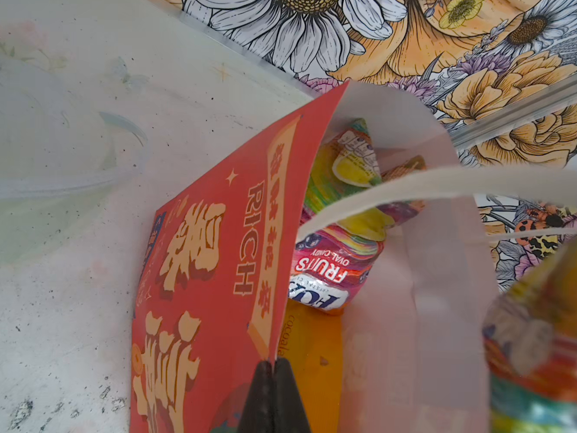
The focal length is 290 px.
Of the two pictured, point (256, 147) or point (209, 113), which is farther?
point (209, 113)

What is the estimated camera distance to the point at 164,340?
0.526 feet

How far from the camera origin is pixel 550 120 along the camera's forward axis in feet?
2.191

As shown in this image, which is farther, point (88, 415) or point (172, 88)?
point (172, 88)

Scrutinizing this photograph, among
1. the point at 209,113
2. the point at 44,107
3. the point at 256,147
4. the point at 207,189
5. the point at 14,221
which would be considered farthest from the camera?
the point at 209,113

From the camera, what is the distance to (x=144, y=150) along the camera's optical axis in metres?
0.336

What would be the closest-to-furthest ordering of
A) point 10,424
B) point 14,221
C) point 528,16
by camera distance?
point 10,424, point 14,221, point 528,16

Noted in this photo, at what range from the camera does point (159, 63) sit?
381mm

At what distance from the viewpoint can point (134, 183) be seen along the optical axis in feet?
1.049

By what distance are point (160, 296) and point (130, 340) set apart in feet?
0.449

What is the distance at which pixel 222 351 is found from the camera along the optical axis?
11.3 centimetres

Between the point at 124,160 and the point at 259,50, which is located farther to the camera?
the point at 259,50

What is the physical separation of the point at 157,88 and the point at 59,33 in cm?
11.0

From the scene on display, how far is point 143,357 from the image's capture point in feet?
0.671

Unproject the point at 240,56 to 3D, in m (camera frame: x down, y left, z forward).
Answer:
(-0.251, 0.083, 0.484)

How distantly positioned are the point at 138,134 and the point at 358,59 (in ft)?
1.387

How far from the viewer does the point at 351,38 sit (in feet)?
1.686

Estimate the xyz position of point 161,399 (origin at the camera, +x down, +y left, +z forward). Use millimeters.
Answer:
(89, 66, 149)

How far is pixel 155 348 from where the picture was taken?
0.171m

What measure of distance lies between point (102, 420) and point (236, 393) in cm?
24.0

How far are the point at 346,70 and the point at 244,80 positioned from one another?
22.4 cm

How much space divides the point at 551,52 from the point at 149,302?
77.7 cm

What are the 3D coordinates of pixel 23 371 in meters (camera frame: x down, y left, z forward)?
(0.118, 0.216, 0.227)
